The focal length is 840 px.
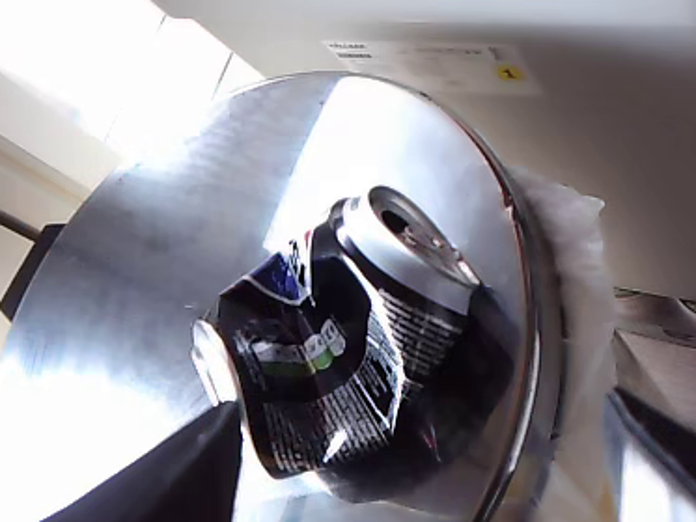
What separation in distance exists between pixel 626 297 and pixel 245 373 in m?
0.703

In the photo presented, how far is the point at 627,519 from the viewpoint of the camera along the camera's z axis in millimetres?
119

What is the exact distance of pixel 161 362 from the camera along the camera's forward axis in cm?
40.1

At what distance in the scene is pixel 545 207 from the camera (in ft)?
1.152

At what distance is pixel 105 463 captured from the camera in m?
0.395

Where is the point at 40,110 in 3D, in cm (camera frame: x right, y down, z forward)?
(-22.6, -11.1, 63.7)

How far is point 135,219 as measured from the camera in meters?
0.446

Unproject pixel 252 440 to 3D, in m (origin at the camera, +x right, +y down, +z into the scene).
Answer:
(-0.032, 0.061, 0.291)

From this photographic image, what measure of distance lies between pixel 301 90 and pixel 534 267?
163mm

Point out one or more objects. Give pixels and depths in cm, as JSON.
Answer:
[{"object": "can", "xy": [342, 349], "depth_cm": 31.4}, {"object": "bin", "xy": [620, 58], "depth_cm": 40.4}]

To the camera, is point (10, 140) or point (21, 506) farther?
point (10, 140)

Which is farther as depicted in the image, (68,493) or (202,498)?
(68,493)

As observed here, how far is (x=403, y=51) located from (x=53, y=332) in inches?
9.53

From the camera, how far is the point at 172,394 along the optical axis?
1.282 ft

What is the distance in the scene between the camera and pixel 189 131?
0.453 m

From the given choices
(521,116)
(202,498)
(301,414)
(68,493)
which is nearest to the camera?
(202,498)

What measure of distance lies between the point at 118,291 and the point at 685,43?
29.5 cm

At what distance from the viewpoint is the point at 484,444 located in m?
0.304
